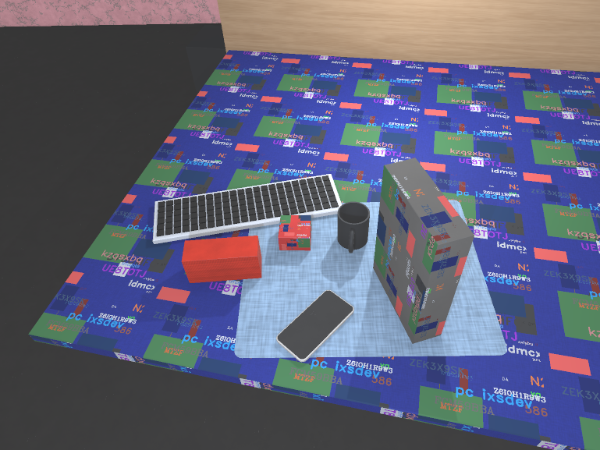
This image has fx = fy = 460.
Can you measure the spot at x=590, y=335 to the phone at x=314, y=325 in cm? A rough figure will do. 49 cm.
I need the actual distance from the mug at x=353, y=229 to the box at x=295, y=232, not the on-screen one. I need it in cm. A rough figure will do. 12 cm.
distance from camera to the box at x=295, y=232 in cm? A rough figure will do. 97 cm.
